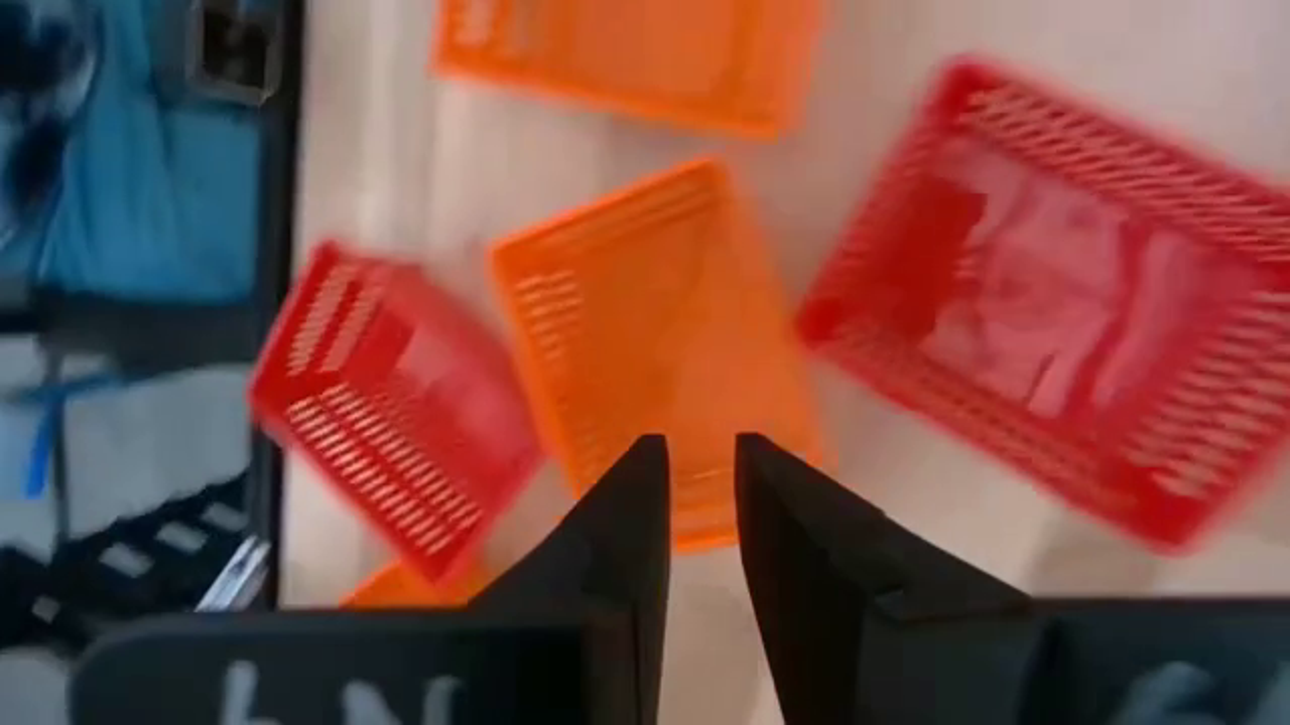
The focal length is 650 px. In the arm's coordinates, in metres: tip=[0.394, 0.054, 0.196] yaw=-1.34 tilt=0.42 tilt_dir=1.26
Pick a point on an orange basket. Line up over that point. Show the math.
Orange basket: pixel (637, 284)
Spot straight below the gripper: (815, 349)
Gap right in the picture ≈ -0.084 m
Gap up in the picture ≈ 0.025 m
Picture right, in the arm's axes = (cos(yaw), sin(yaw)) = (cos(-1.34), sin(-1.34)) = (0.229, -0.973)
Picture up, in the arm's axes = (-sin(yaw), cos(yaw)) = (0.973, 0.229)
Move = gap right × picture right + gap up × picture up = -0.084 × (0.229, -0.973) + 0.025 × (0.973, 0.229) = (0.005, 0.087) m
New position = tip + move = (0.394, 0.054) + (0.005, 0.087) = (0.399, 0.141) m
Distance to move = √(0.005² + 0.087²) = 0.087 m
Lined up to begin with (within 0.02 m)? 0.087 ≥ 0.02, so no
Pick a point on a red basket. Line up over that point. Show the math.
Red basket: pixel (1051, 299)
Spot straight below the gripper: (815, 349)
Gap right in the picture ≈ 0.087 m
Gap up in the picture ≈ 0.021 m
Picture right, in the arm's axes = (cos(yaw), sin(yaw)) = (cos(-1.34), sin(-1.34)) = (0.229, -0.973)
Picture up, in the arm's axes = (-sin(yaw), cos(yaw)) = (0.973, 0.229)
Move = gap right × picture right + gap up × picture up = 0.087 × (0.229, -0.973) + 0.021 × (0.973, 0.229) = (0.040, -0.080) m
New position = tip + move = (0.394, 0.054) + (0.040, -0.080) = (0.434, -0.026) m
Distance to move = √(0.040² + (-0.080)²) = 0.089 m
Lined up to begin with (within 0.02 m)? 0.089 ≥ 0.02, so no
